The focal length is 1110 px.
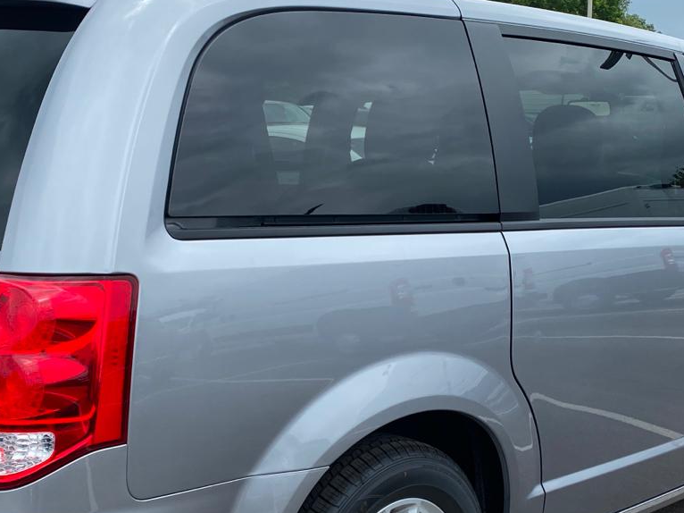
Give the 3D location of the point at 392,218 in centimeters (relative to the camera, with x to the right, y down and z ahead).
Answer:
(12, -9, 268)

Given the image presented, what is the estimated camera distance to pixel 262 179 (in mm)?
2441

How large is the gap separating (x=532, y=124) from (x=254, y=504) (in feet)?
4.58

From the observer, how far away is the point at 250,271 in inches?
90.9

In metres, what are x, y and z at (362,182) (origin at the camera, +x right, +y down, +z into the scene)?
(0.05, -0.17, 2.66)

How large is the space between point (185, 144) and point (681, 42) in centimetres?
233

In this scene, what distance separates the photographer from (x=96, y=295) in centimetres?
210

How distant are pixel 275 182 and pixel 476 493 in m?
1.09

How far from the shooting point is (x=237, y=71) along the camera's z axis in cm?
246

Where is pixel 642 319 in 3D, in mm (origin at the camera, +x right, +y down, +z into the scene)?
(897, 189, 3324)

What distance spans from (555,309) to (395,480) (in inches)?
29.2

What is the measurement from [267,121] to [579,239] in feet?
3.60

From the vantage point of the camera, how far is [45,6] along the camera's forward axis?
2.38 m

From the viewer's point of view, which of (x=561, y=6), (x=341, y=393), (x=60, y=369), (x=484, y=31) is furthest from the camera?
(x=561, y=6)

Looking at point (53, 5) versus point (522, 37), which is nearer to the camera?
point (53, 5)

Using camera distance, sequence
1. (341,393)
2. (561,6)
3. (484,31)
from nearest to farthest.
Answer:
1. (341,393)
2. (484,31)
3. (561,6)

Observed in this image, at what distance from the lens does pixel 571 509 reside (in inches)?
127

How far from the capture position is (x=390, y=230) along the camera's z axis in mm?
2659

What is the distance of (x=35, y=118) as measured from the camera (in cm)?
225

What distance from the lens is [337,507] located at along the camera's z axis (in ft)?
8.02

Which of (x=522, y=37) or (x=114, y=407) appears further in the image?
(x=522, y=37)

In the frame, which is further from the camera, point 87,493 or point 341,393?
point 341,393

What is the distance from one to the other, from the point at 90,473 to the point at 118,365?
211 millimetres
